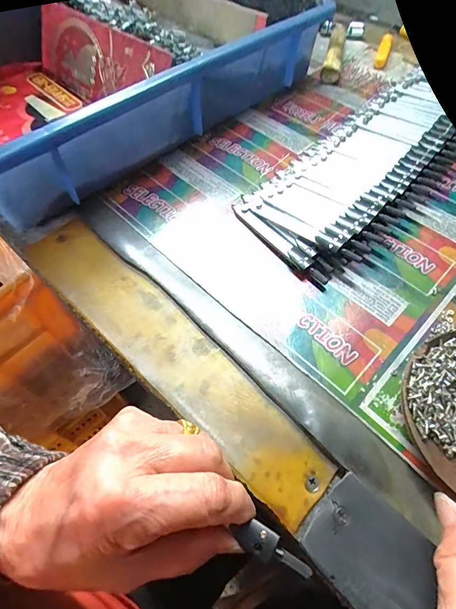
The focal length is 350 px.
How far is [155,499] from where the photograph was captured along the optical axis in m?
0.138

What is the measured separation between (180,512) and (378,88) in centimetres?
49.9

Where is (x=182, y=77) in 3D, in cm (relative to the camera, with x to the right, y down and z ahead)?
(-4.0, -20.0, 30.6)

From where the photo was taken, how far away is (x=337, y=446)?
21.0cm

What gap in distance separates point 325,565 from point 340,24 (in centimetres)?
62.0

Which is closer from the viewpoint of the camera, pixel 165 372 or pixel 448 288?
pixel 165 372

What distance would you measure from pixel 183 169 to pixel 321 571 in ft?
1.104

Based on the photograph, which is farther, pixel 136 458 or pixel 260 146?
pixel 260 146

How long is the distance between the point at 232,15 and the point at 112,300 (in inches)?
13.43

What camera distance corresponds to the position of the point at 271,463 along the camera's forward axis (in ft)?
0.684

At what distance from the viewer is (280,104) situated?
40.9cm

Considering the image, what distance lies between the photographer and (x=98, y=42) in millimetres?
347

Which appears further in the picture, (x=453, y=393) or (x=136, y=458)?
(x=453, y=393)

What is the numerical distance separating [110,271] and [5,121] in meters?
0.271

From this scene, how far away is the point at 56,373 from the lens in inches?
22.16

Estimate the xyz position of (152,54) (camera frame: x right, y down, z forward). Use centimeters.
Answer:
(-7.3, -23.9, 33.3)

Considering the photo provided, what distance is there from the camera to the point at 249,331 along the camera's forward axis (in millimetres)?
250

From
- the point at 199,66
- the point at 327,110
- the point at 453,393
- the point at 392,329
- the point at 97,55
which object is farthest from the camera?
the point at 327,110

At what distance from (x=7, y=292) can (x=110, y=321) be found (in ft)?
0.797

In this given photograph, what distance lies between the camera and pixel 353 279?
282mm

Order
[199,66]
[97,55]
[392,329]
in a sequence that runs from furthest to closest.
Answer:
[97,55], [199,66], [392,329]

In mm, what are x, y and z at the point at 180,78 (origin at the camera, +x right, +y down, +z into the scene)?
(-42, -199, 306)

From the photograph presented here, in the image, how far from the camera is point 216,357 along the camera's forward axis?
0.795 feet
